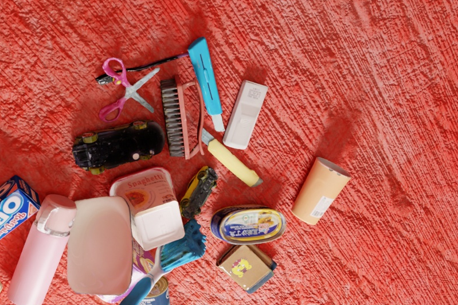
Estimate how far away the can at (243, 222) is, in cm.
103.3
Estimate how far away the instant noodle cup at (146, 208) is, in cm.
91.3
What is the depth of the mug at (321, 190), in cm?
106.0
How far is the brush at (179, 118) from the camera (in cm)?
90.1
